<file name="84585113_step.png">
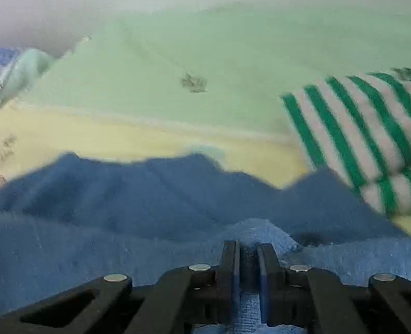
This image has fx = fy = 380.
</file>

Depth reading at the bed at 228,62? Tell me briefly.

That's 38.8 centimeters.

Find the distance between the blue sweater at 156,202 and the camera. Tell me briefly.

Estimated at 26.2 centimeters.

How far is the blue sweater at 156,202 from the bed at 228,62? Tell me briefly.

Around 19.2 centimeters.

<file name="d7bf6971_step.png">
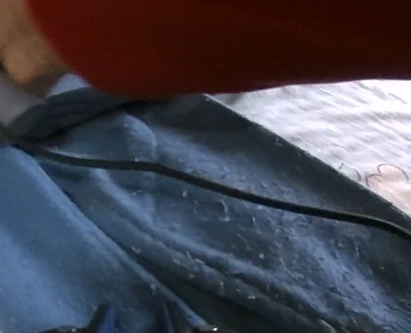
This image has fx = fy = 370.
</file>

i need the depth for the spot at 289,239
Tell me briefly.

The depth is 19.1 centimeters.

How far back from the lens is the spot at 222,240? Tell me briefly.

About 18.9 centimeters.

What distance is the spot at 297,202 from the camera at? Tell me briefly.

The depth is 21.2 centimeters.

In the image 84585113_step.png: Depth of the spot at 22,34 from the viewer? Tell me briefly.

75.5 centimeters from the camera.

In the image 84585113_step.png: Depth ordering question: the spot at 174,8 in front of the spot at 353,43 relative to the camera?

No.

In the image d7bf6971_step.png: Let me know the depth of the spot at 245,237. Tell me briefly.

Estimated at 19.1 centimeters.

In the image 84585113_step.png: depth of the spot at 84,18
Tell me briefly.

Somewhere near 63.6 centimeters.

